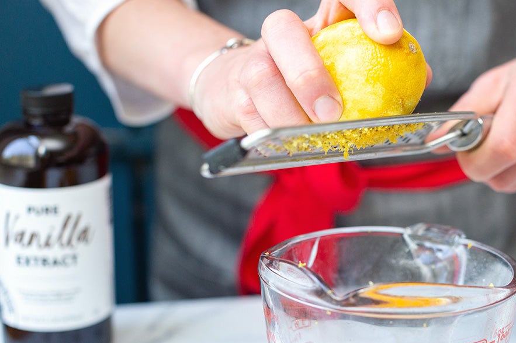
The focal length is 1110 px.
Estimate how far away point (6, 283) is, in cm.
68.4
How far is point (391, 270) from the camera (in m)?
0.655
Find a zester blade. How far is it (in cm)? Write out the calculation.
Position in the image: (343, 141)
Endpoints: (204, 158), (488, 125)
Size in pixels = sqrt((488 - 204)^2 + (158 - 125)^2) = 286 px
Physical size: about 14.0 cm
Distance from the camera = focal length * physical size / size in pixels = 1110 * 14.0 / 286 = 54.3 cm
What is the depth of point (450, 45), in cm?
88.8
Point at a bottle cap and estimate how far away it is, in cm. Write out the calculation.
Position in the image: (48, 98)
Endpoints: (21, 102), (72, 95)
Size in pixels = sqrt((72 - 21)^2 + (102 - 95)^2) = 51 px
Physical size: about 3.1 cm
Distance from the camera = focal length * physical size / size in pixels = 1110 * 3.1 / 51 = 67.5 cm
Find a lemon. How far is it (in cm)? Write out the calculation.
Position in the image: (372, 70)
Endpoints: (315, 35), (418, 99)
Size in pixels = sqrt((418 - 315)^2 + (99 - 35)^2) = 121 px
Physical size: about 6.0 cm
Distance from the camera = focal length * physical size / size in pixels = 1110 * 6.0 / 121 = 55.0 cm
